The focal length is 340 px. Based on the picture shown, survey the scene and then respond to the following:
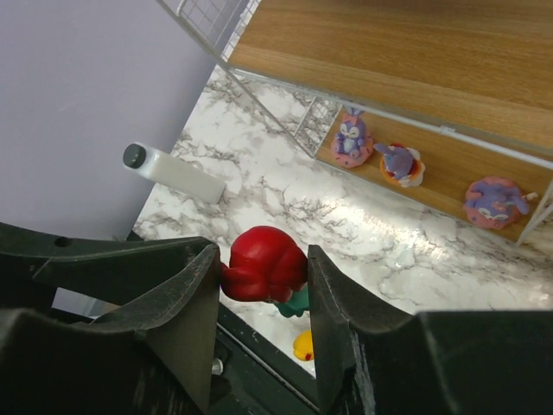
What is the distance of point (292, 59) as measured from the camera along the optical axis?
29.3 cm

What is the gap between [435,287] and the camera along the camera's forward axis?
0.42 m

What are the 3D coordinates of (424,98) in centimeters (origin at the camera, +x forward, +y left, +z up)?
(22.7, -9.8, 7.5)

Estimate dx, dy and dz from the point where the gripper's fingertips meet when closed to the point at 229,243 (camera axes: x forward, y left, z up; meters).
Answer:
(0.441, 0.080, -0.039)

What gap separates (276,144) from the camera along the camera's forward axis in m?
0.59

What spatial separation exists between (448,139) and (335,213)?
0.18 meters

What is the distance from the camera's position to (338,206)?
1.674 ft

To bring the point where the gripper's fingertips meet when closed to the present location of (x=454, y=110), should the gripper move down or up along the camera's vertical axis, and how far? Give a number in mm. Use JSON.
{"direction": "up", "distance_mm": 83}

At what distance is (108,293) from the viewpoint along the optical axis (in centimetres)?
19.5

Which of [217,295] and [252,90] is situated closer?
[217,295]

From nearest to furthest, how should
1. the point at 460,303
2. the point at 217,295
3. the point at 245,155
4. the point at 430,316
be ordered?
the point at 430,316
the point at 217,295
the point at 460,303
the point at 245,155

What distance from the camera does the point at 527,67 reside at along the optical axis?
200 millimetres

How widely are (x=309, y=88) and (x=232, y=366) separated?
438mm

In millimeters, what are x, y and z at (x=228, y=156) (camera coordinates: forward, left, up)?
(639, 95, 98)

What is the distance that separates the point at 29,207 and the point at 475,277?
0.70m

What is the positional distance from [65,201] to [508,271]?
708mm

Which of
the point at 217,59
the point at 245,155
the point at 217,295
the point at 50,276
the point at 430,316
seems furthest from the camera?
the point at 245,155

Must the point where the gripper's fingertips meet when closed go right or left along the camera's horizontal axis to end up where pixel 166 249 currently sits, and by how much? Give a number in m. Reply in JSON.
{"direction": "left", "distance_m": 0.055}

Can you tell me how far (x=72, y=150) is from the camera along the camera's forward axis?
1.965 ft

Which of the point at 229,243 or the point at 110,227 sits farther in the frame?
the point at 110,227

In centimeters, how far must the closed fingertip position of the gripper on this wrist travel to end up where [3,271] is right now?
13.7

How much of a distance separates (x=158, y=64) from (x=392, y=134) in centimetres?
47.0

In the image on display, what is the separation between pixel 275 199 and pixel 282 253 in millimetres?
429

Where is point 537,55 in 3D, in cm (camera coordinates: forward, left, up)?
(20.0, -15.4, 9.1)

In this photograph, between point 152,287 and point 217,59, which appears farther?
point 217,59

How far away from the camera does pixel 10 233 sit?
177mm

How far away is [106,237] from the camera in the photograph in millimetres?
720
